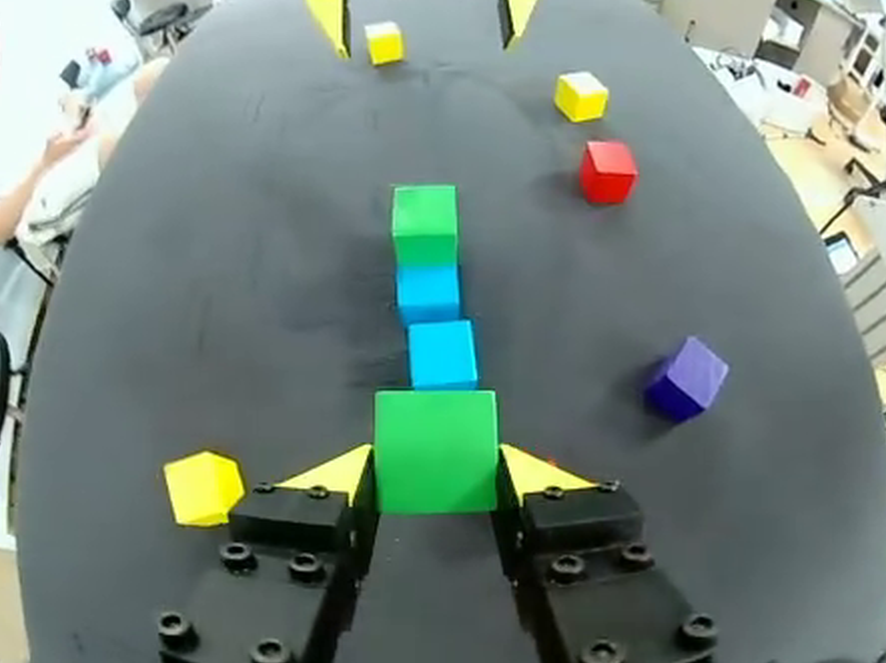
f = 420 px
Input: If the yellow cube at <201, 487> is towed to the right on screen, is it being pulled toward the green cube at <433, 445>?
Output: yes
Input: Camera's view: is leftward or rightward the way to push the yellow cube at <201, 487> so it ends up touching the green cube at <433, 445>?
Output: rightward
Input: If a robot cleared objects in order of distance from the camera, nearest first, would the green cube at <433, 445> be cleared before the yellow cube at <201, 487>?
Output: yes
